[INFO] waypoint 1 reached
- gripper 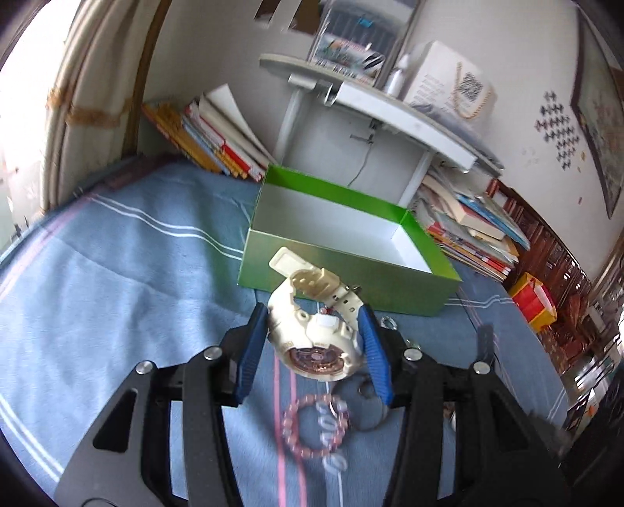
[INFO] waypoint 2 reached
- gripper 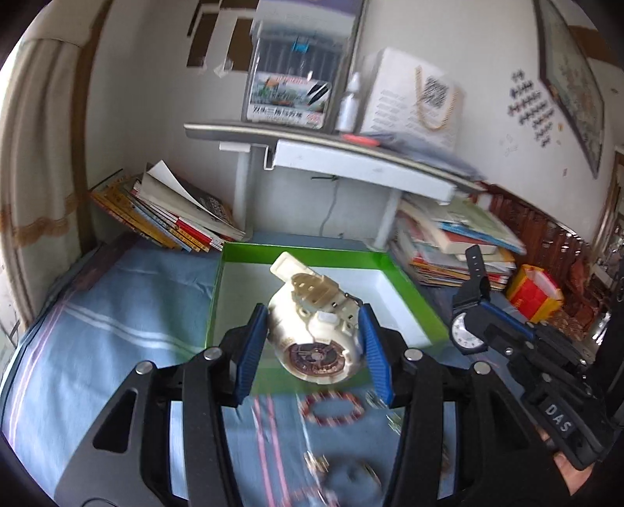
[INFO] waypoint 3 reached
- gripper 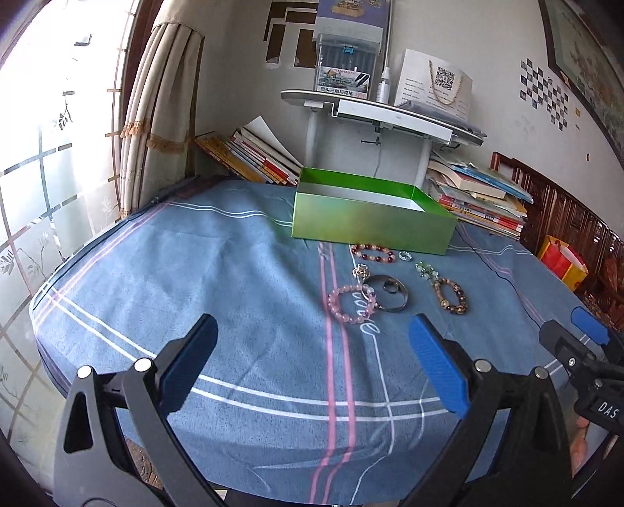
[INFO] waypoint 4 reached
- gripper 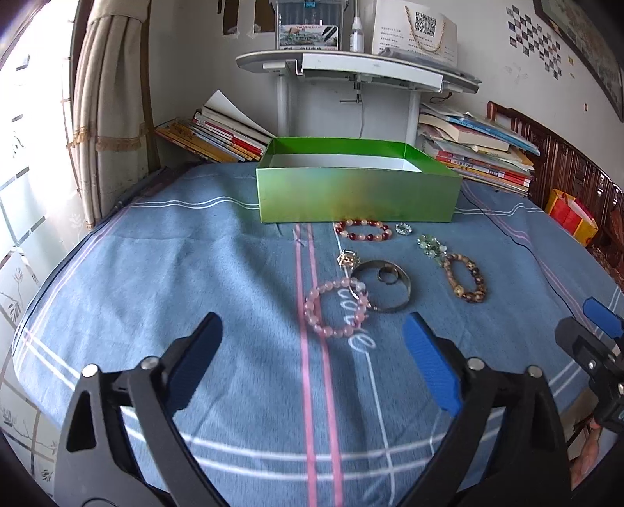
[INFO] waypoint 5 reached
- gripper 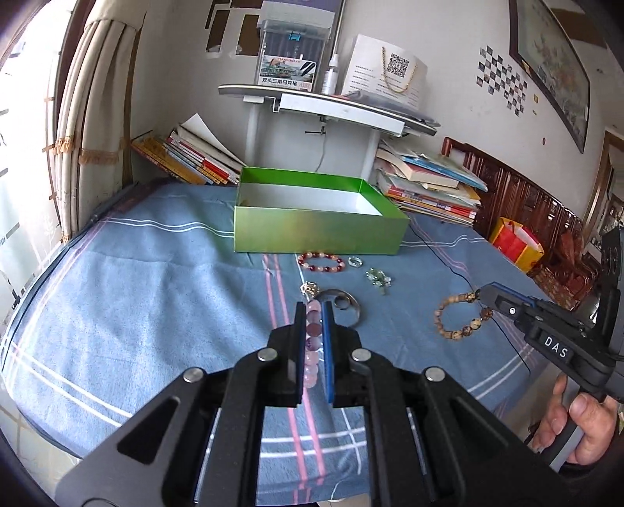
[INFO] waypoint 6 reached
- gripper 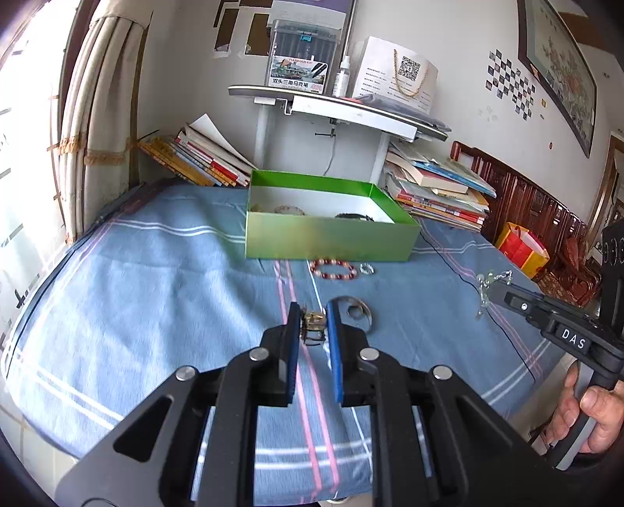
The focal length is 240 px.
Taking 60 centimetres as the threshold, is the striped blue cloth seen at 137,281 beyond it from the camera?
nope
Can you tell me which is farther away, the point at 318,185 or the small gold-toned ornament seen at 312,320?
the point at 318,185
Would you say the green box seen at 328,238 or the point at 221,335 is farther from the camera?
the green box seen at 328,238
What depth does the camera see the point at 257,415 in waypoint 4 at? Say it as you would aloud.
twelve centimetres
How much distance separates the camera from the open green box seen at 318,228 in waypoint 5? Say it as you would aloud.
thirty-four centimetres
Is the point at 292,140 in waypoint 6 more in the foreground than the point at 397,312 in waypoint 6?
nope
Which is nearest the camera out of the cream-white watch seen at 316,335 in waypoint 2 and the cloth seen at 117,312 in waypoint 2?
the cream-white watch
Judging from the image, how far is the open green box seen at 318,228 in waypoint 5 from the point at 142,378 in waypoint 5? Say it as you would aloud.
twenty-nine centimetres
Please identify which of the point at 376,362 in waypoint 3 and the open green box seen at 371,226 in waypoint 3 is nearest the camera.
the point at 376,362 in waypoint 3
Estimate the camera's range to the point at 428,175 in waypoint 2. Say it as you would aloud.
twenty-eight centimetres
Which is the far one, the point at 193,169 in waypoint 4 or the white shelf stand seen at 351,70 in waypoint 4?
the point at 193,169 in waypoint 4
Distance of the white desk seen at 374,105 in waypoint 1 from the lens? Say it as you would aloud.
twenty-seven centimetres
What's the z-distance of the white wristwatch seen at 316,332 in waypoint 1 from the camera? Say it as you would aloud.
ten centimetres
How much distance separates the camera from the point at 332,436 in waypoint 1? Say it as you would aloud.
fifteen centimetres
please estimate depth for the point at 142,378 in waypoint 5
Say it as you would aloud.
fifteen centimetres
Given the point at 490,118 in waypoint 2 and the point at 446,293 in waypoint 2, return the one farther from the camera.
the point at 490,118 in waypoint 2
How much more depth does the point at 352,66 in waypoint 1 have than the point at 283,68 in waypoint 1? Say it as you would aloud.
eight centimetres
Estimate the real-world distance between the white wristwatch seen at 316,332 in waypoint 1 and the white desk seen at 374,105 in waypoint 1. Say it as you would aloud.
twenty-nine centimetres
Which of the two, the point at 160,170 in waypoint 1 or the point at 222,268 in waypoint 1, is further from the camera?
the point at 160,170 in waypoint 1
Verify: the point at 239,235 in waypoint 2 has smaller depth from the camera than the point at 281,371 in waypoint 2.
nope
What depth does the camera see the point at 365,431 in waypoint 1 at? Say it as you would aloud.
sixteen centimetres
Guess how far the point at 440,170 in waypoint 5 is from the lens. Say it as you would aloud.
fifty-two centimetres
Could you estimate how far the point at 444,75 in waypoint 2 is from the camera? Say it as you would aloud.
thirty-four centimetres
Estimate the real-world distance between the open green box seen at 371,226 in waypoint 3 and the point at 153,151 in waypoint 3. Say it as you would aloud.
forty-two centimetres
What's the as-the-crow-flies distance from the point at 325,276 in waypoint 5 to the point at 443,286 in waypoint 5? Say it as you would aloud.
twenty centimetres
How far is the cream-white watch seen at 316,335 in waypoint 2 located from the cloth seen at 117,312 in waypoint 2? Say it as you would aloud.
thirty-two centimetres
